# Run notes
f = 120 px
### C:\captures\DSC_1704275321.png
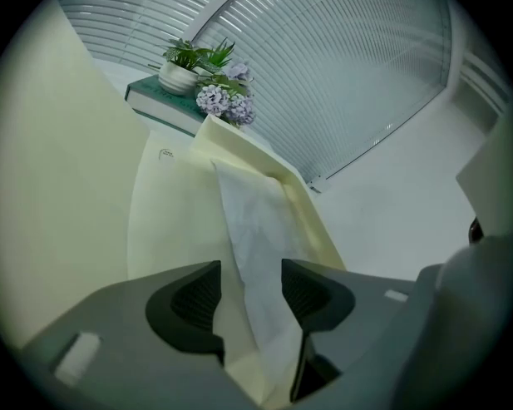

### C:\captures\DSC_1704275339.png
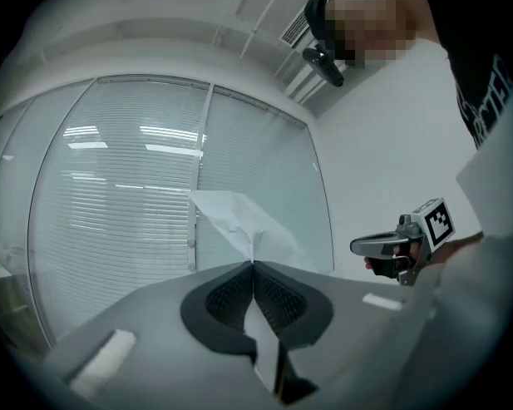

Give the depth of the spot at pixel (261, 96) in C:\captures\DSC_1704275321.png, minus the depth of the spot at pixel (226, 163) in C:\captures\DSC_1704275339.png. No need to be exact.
-36 centimeters
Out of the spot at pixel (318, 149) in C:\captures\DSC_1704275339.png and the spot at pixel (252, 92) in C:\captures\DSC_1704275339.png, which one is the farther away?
the spot at pixel (318, 149) in C:\captures\DSC_1704275339.png
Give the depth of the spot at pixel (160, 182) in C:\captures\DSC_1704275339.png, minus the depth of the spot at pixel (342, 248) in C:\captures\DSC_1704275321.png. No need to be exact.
-33 centimeters
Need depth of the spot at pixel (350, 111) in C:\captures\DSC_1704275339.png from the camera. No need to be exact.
109 centimeters
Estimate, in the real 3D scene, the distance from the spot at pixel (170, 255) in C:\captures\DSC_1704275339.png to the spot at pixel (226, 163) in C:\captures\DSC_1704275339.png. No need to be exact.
57 centimeters
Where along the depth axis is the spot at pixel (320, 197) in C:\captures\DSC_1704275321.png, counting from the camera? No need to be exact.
102 centimeters
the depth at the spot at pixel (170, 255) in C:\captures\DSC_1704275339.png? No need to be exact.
48 centimeters
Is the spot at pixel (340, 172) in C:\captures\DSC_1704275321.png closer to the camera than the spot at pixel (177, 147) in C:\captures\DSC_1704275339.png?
nope
